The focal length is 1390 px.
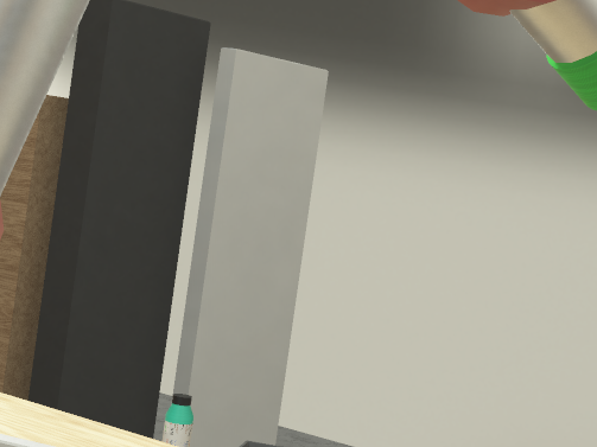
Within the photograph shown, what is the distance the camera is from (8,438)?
0.638 m

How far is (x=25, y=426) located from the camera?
105.5 cm

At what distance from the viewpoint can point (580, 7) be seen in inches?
29.39

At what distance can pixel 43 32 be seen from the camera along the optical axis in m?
0.775

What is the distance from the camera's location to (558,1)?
744 millimetres
